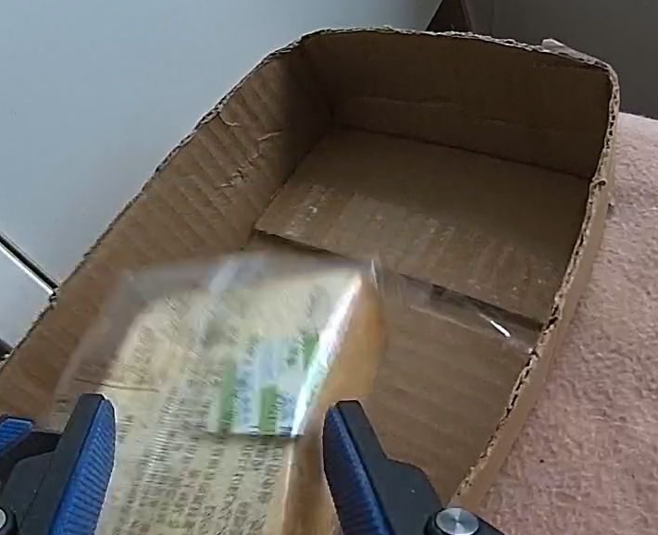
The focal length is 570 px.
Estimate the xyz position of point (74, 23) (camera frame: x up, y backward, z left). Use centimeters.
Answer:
(12.7, -25.2, 12.6)

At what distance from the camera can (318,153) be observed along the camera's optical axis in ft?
0.98

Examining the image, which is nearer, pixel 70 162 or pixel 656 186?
pixel 656 186

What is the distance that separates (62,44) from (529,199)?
23.6 centimetres

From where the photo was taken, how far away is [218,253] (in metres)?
0.27

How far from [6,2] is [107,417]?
0.712ft

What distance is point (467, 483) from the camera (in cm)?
12.3

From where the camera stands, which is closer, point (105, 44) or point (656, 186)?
point (656, 186)

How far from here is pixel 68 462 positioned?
8.9 centimetres

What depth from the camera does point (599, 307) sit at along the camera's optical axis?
0.670 ft

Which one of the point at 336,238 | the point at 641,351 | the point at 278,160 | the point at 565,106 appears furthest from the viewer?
the point at 278,160

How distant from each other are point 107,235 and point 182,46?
151 millimetres

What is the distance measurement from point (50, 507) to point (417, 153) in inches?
9.43

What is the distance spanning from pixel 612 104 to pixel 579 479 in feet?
0.41

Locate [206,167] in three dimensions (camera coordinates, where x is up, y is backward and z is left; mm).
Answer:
(46, -256, 56)

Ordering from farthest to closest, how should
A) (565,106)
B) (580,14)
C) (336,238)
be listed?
(580,14), (336,238), (565,106)

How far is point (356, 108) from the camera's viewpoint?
29.3 centimetres

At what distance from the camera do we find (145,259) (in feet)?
0.79

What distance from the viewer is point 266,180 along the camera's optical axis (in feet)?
0.93

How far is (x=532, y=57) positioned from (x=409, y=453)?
156mm

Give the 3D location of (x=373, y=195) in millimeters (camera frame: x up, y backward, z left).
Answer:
(34, -269, -21)

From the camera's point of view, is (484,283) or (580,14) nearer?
(484,283)

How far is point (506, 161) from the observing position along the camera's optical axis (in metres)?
0.26
